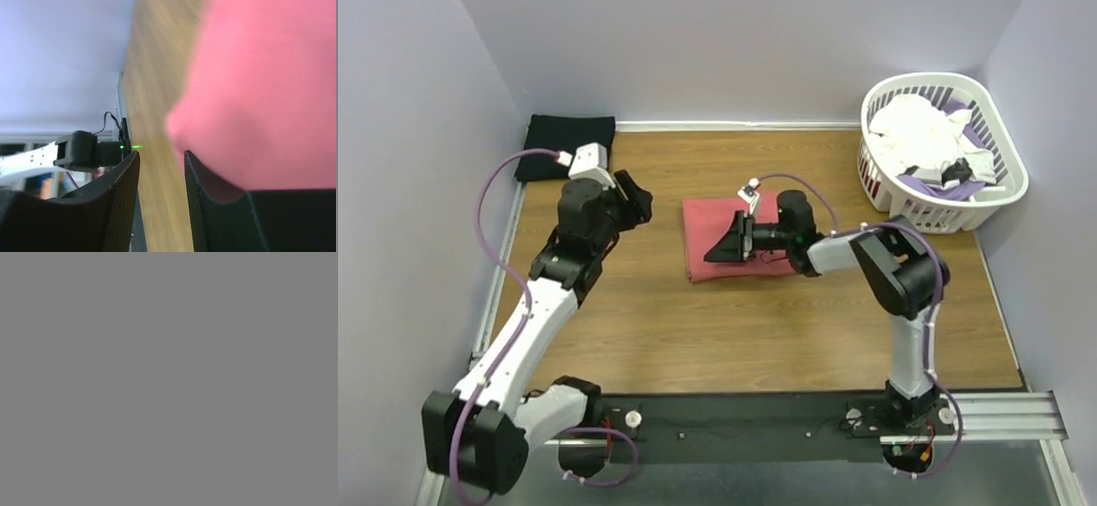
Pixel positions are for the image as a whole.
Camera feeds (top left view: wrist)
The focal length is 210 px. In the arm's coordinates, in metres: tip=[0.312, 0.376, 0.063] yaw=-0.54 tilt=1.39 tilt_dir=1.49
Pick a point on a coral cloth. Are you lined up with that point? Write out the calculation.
Coral cloth: pixel (262, 79)
Going straight down, the gripper lands at: (207, 155)
Gap right in the image ~ 0.064 m
Gap up in the image ~ 0.036 m
Image right, in the arm's axes = (cos(yaw), sin(yaw)) = (cos(-0.54), sin(-0.54)) = (0.858, -0.514)
Image up, in the arm's axes = (-sin(yaw), cos(yaw)) = (0.514, 0.858)
Move = gap right * image right + gap up * image up = 0.064 * (0.858, -0.514) + 0.036 * (0.514, 0.858) = (0.073, -0.002) m
Goal = tip + move = (0.312, 0.376) + (0.073, -0.002) = (0.385, 0.374) m
Distance to move = sqrt(0.073**2 + (-0.002)**2) = 0.073 m
Lined up (within 0.02 m)? 0.073 >= 0.02, so no
